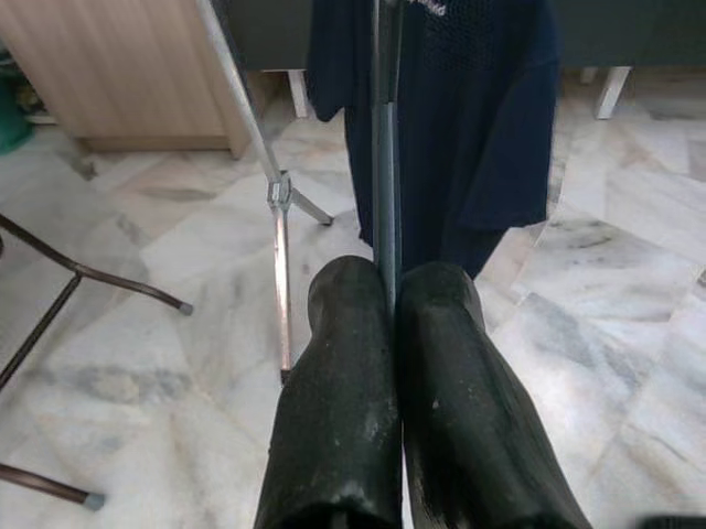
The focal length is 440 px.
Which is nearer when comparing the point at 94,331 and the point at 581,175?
the point at 94,331

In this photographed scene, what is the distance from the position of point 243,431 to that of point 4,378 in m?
0.429

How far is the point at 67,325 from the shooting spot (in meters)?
0.969

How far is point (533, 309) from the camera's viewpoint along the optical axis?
922mm

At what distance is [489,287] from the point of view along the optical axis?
969 mm

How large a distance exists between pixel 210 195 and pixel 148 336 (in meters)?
0.455

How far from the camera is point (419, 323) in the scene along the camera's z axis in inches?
2.88

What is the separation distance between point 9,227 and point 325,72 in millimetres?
638

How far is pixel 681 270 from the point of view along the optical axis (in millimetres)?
963

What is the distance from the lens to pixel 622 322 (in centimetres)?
88.9

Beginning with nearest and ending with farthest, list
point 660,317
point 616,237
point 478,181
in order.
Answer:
point 478,181 < point 660,317 < point 616,237

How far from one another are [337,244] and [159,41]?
66.6cm

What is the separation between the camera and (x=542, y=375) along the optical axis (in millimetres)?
827

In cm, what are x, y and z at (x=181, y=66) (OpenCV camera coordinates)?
(-44.6, -51.4, 112.4)

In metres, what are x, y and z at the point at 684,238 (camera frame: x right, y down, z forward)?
(0.763, -0.066, 1.021)

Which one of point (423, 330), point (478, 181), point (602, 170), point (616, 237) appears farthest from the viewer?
point (602, 170)

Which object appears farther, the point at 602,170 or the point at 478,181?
the point at 602,170

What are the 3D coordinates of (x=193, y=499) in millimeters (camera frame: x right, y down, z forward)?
(-268, 386, 727)

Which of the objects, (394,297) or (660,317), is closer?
(394,297)

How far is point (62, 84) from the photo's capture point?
1223 millimetres

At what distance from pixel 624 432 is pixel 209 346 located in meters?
0.782

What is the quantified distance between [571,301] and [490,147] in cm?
63.2

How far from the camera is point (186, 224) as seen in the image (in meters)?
1.152
